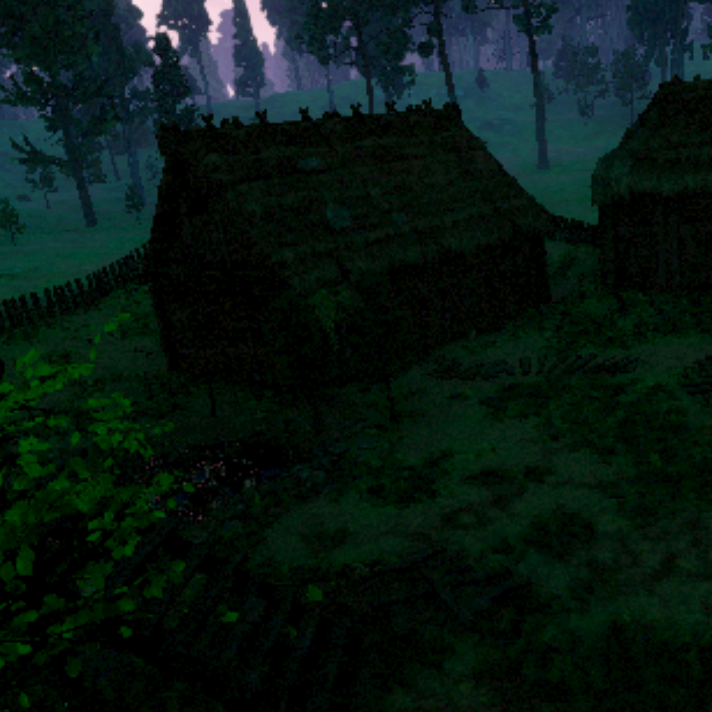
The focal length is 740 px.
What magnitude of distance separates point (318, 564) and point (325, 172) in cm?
1696

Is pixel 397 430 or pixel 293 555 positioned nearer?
pixel 293 555

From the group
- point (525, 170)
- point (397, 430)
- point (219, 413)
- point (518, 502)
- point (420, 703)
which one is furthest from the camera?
point (525, 170)

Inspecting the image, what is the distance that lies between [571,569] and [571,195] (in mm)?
51027

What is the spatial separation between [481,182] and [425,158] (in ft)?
7.81

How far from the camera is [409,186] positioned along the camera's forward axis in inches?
1021

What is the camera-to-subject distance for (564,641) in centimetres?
775

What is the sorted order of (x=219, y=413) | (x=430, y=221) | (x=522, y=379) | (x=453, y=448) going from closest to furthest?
(x=453, y=448), (x=522, y=379), (x=219, y=413), (x=430, y=221)

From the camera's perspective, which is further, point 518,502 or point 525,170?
point 525,170

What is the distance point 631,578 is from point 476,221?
19027 mm

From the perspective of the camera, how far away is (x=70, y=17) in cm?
6882

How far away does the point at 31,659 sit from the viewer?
3.88 meters

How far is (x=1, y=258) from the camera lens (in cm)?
5764

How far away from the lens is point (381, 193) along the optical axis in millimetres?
25183

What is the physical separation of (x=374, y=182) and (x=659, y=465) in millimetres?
16808

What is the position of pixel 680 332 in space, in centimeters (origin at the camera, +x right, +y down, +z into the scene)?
(869, -60, 1904)

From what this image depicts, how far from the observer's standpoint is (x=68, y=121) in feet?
245

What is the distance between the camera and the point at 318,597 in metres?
4.12

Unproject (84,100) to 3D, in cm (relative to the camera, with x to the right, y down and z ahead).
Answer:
(-2378, -2252, 7131)

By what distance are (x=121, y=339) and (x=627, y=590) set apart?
26803 mm

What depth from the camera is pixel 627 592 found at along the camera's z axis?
855 cm

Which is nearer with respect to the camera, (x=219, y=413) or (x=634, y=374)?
(x=634, y=374)

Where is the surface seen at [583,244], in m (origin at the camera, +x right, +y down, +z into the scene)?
(10.54, -5.04, 33.59)
